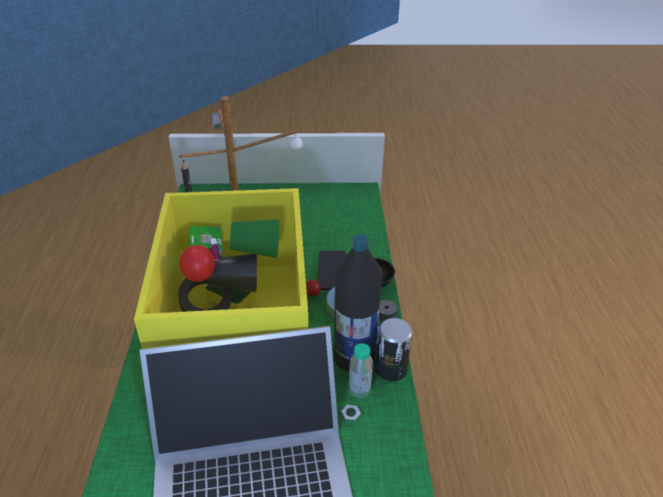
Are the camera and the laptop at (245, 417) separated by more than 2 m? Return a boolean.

False

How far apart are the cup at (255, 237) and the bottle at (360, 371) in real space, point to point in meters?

0.35 m

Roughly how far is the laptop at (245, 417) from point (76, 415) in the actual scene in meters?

1.45 m

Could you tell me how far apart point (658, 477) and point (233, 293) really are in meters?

1.68 m

